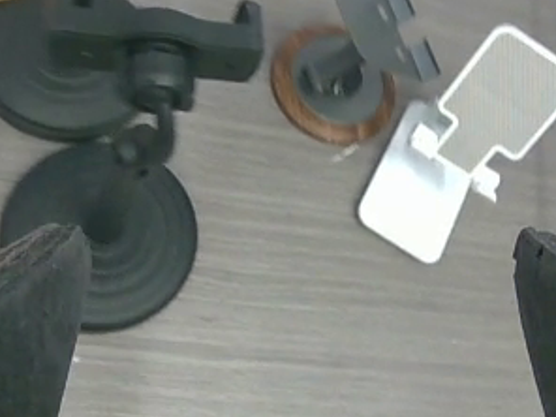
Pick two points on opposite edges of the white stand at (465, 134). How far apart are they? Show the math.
Actual span ≈ 15.8 cm
Endpoints: (387, 239), (536, 42)
Span in the image = √((536 - 387)² + (239 - 42)²) = 247 px
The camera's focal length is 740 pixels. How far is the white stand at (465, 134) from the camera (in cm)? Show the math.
Depth = focal length · actual span / span in the image = 740 · 15.8 / 247 = 47.3 cm
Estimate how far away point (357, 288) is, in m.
0.478
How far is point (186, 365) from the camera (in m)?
0.423
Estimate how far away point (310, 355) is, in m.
0.452
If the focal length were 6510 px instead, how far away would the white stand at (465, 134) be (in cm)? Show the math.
Depth = focal length · actual span / span in the image = 6510 · 15.8 / 247 = 416.4 cm
